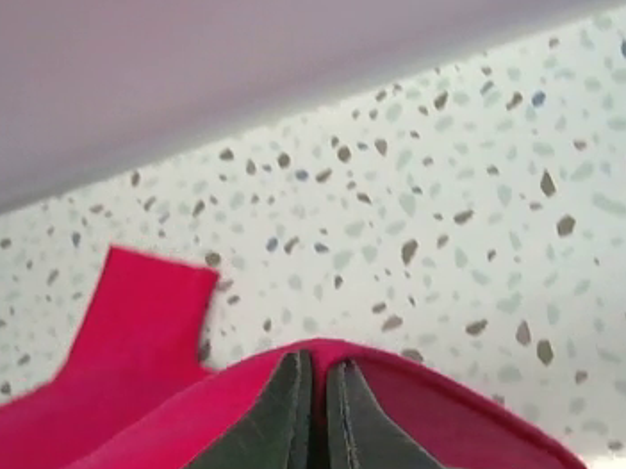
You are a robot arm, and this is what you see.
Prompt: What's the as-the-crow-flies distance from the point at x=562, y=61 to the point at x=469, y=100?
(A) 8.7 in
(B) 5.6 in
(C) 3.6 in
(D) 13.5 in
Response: (C) 3.6 in

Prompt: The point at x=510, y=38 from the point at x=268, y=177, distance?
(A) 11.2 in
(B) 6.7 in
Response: (A) 11.2 in

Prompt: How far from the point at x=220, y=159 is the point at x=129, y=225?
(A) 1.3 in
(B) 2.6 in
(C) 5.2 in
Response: (C) 5.2 in

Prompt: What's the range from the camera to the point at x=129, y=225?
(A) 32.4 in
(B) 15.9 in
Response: (A) 32.4 in

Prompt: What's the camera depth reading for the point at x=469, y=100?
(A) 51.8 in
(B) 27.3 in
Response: (B) 27.3 in

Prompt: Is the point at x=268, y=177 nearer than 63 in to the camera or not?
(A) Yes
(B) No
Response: (A) Yes

